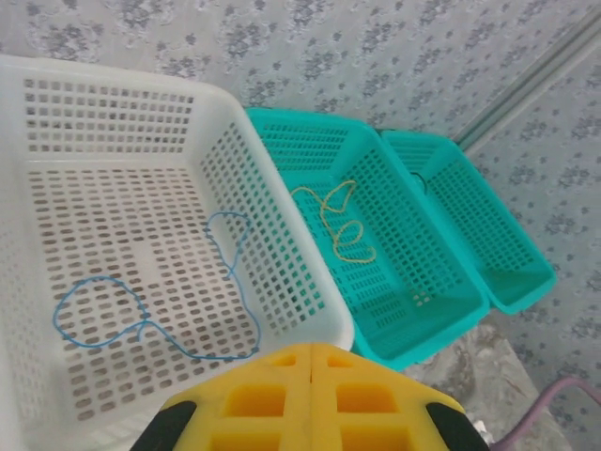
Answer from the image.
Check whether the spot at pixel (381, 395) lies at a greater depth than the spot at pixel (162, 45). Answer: no
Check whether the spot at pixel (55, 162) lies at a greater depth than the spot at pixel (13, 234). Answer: yes
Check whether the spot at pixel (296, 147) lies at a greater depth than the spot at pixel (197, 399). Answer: yes
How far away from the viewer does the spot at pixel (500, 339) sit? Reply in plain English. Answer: 646 mm.
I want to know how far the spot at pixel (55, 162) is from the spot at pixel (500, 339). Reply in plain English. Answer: approx 715 mm
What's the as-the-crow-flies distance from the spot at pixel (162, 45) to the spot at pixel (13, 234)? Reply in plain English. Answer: About 248 mm, straight-line.
